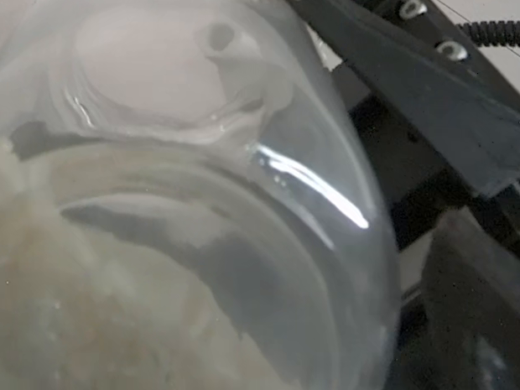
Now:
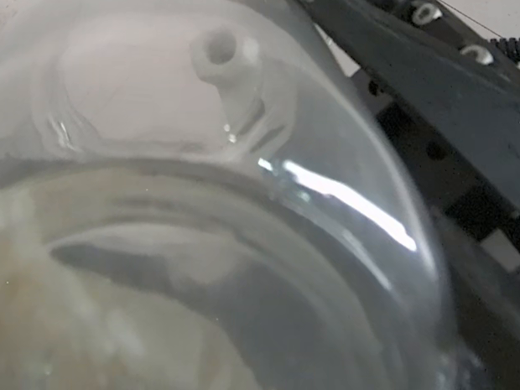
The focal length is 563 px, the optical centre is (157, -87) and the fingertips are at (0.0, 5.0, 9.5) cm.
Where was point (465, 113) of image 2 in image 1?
[433, 105]
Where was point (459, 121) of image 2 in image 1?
[427, 112]
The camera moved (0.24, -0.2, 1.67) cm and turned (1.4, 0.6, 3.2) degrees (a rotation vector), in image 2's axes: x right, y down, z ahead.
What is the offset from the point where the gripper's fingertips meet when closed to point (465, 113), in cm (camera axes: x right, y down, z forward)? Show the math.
Same point in image 1: (433, 105)
Lens distortion: small
Corrected for the turn = (433, 105) rotated by (-1.4, -0.6, -3.2) degrees = (439, 104)
Parallax in x = 439 - 465 = -26 px
Pixels from centre = 439 - 157 = 282 px
Depth = (focal length * move right - pixels from centre * move ahead) / parallax = (563 * 0.24 - 282 * 1.67) / (-26) = (135.12 - 470.94) / (-26) = -335.82 / (-26) = 12.9 cm
Right of the camera ≈ 7.1 cm
Down from the camera ≈ 4.3 cm
From the fingertips = (right, down, depth) - fingertips = (7.1, 4.3, 12.9) - (0.0, 5.0, 9.5) = (7.1, -0.7, 3.4) cm
If I closed now, would that point be between the fingertips? no
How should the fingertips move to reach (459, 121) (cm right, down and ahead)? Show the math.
Same point in image 1: (427, 112)
Lens distortion: small
Corrected for the turn = (427, 112) rotated by (-1.4, -0.6, -3.2) degrees = (433, 111)
Parallax in x = 433 - 459 = -26 px
Pixels from centre = 433 - 157 = 276 px
Depth = (focal length * move right - pixels from centre * move ahead) / parallax = (563 * 0.24 - 276 * 1.67) / (-26) = (135.12 - 460.92) / (-26) = -325.8 / (-26) = 12.5 cm
Right of the camera ≈ 6.7 cm
Down from the camera ≈ 4.3 cm
From the fingertips = (right, down, depth) - fingertips = (6.7, 4.3, 12.5) - (0.0, 5.0, 9.5) = (6.7, -0.7, 3.0) cm
If I closed now, would that point be between the fingertips? no
